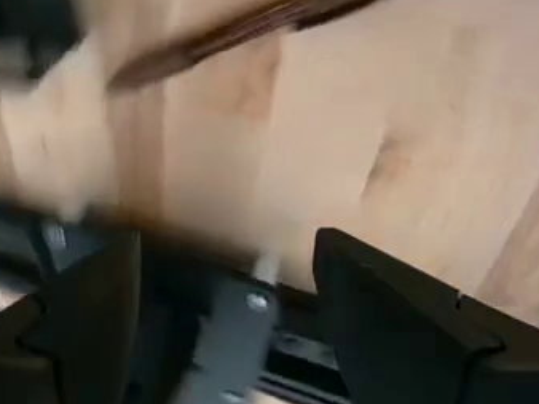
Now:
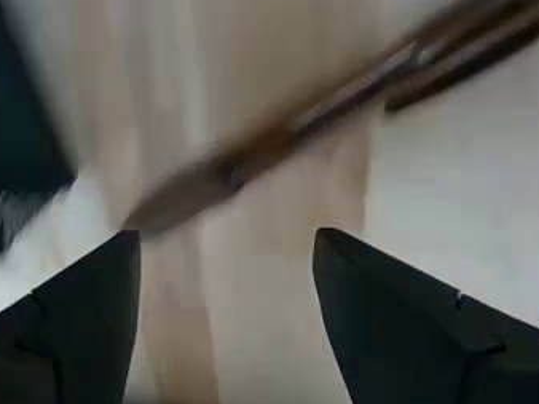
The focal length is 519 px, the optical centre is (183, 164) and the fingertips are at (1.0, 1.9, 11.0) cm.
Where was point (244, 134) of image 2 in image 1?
[205, 26]
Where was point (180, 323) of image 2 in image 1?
[143, 148]
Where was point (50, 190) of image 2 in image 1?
[66, 46]
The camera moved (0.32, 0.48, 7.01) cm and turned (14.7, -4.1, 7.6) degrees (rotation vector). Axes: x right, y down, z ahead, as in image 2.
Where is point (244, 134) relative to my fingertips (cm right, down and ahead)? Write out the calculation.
Match in image 1: (205, 26)
Lens distortion: small, but the parallax is too slight for a reliable depth
Depth by eye ≈ 12.6 cm
Right of the camera = (x - centre x) · depth / focal length = (244 - 183) · 12.6 / 519 = 1.5 cm
Down from the camera = (y - centre y) · depth / focal length = (134 - 164) · 12.6 / 519 = -0.7 cm
From the fingertips = (right, down, depth) - fingertips = (1.5, -0.7, 12.6) - (1.0, 1.9, 11.0) = (0.5, -2.6, 1.6) cm
Is that point where the fingertips would close? no
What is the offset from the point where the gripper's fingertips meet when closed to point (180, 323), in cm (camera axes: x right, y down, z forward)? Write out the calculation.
Match in image 1: (143, 148)
Lens distortion: small
Corrected for the turn = (143, 148) rotated by (-14.7, 4.1, -7.6) degrees = (187, 286)
Shift in y = 286 - 323 = -37 px
Pixels from centre = 286 - 164 = 122 px
Depth = (focal length · move down - pixels from centre · move ahead) / shift = (519 · 0.48 - 122 · 7.01) / (-37) = (249.12 - 855.22) / (-37) = -606.1 / (-37) = 16.4 cm
Right of the camera = (x - centre x) · depth / focal length = (180 - 183) · 16.4 / 519 = -0.1 cm
Down from the camera = (y - centre y) · depth / focal length = (323 - 164) · 16.4 / 519 = 5.0 cm
From the fingertips = (right, down, depth) - fingertips = (-0.1, 5.0, 16.4) - (1.0, 1.9, 11.0) = (-1.1, 3.1, 5.4) cm
Is that point where the fingertips would close? no
